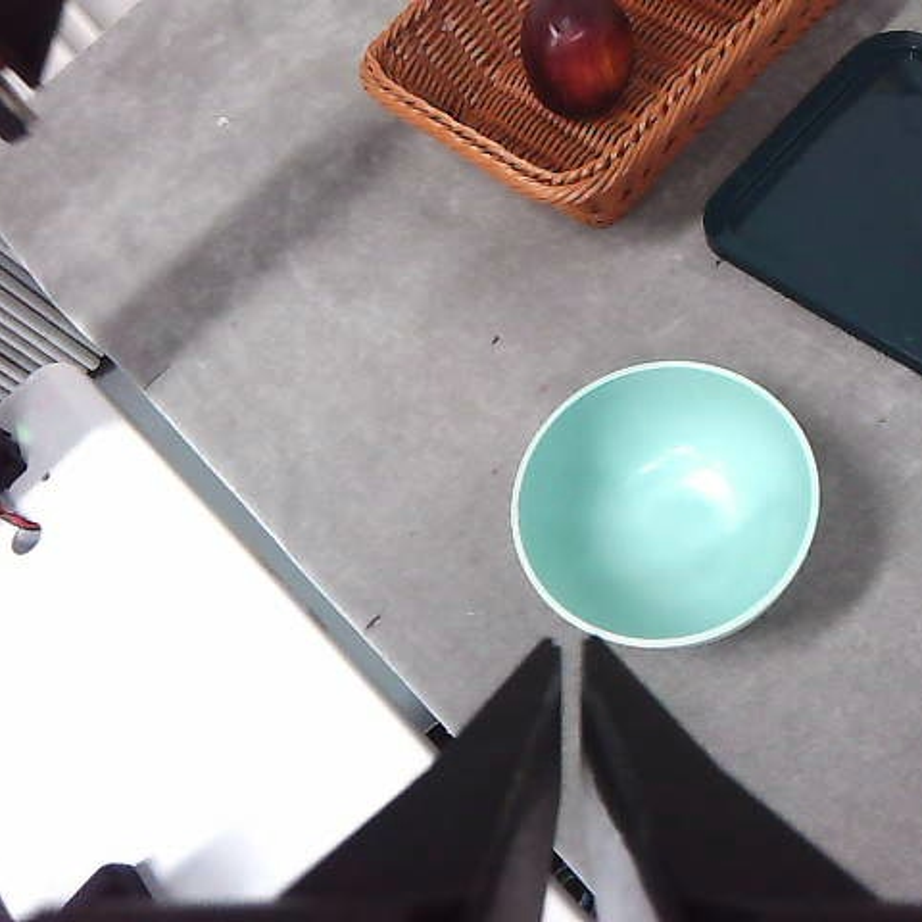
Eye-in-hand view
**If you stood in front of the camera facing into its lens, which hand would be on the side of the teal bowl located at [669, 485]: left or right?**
left

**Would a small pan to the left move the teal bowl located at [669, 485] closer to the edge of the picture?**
yes

